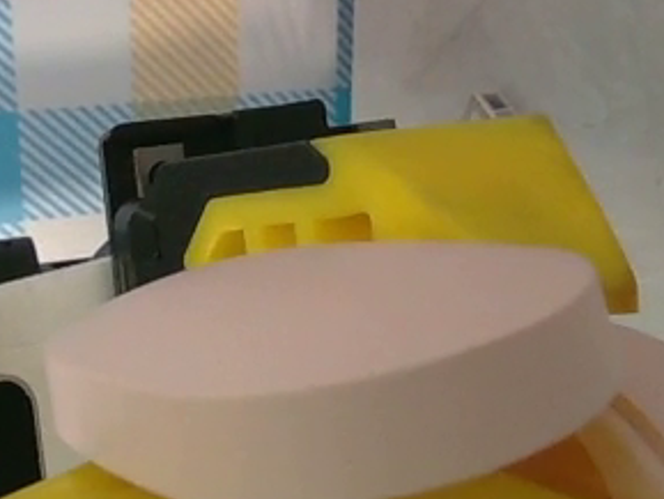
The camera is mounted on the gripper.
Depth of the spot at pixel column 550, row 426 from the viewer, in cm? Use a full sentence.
From where the picture was taken, the spot at pixel column 550, row 426 is about 6.4 centimetres away.
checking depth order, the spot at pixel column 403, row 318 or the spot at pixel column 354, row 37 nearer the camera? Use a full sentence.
When the spot at pixel column 403, row 318 and the spot at pixel column 354, row 37 are compared by distance to the camera, the closer is the spot at pixel column 403, row 318.
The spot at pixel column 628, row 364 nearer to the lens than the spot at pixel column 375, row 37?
yep
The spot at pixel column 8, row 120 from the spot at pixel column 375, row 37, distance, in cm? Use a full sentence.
Taking depth into account, the spot at pixel column 8, row 120 and the spot at pixel column 375, row 37 are 27.9 centimetres apart.
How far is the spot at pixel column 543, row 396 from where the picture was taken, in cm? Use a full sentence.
Seen from the camera, the spot at pixel column 543, row 396 lies at a depth of 6.4 centimetres.
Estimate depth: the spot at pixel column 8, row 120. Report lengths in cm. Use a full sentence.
The estimated depth of the spot at pixel column 8, row 120 from the camera is 65.1 centimetres.
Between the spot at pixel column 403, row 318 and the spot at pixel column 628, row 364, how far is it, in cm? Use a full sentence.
The segment joining the spot at pixel column 628, row 364 and the spot at pixel column 403, row 318 has a length of 2.3 centimetres.
